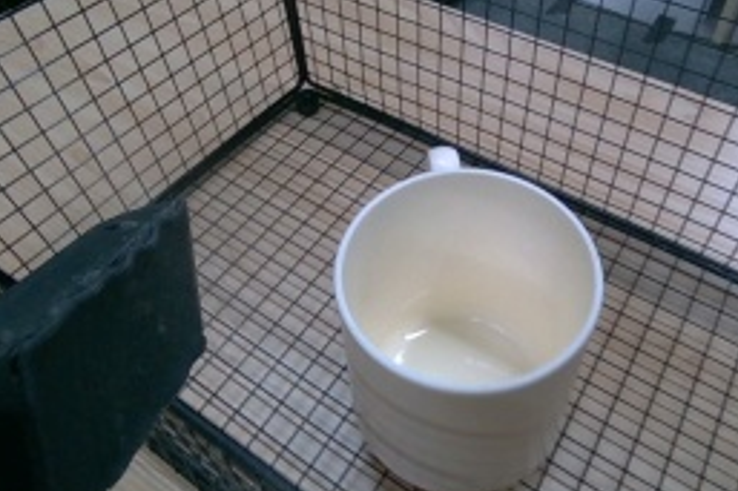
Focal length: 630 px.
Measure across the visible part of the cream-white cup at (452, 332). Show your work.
True span ≈ 11.0 cm
Opposite edges: (406, 481), (502, 177)
Span in the image = √((502 - 406)² + (481 - 177)²) = 319 px
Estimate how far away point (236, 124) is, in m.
0.379
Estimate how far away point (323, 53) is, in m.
0.427
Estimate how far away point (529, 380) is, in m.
0.166
